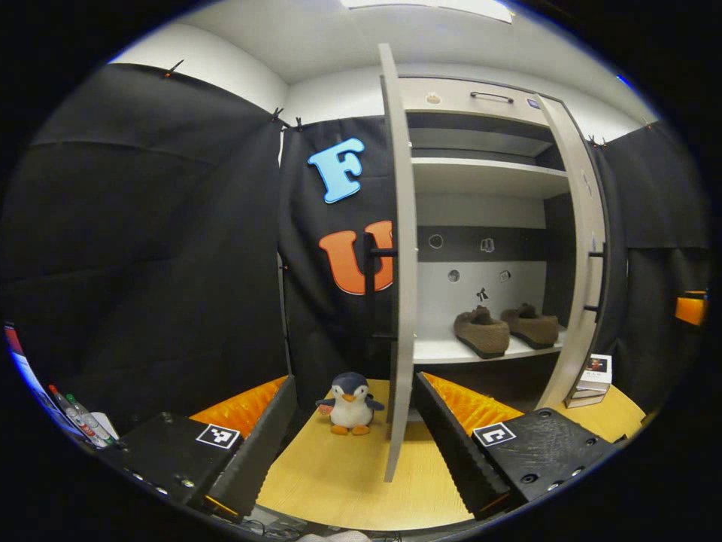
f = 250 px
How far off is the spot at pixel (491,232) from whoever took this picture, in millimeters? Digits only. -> 700
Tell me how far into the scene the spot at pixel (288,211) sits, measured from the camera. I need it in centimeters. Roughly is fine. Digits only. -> 105
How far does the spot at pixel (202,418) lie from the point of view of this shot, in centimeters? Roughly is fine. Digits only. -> 7
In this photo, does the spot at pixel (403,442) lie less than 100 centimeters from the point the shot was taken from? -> yes
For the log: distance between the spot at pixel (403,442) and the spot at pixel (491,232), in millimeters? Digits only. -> 772
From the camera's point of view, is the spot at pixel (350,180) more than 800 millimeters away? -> yes
